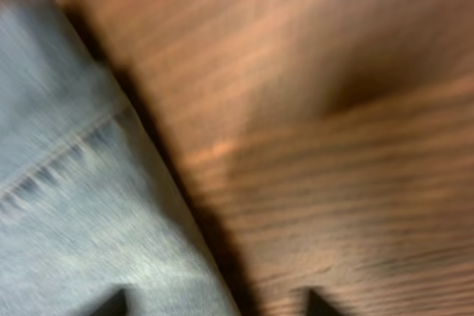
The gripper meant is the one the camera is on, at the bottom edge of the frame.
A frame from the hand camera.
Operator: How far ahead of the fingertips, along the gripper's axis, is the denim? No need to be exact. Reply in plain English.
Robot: The approach depth from the fingertips to the denim is about 0.07 m.
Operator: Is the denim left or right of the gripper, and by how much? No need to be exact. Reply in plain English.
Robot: Measured left/right from the fingertips, the denim sits 0.09 m to the left.
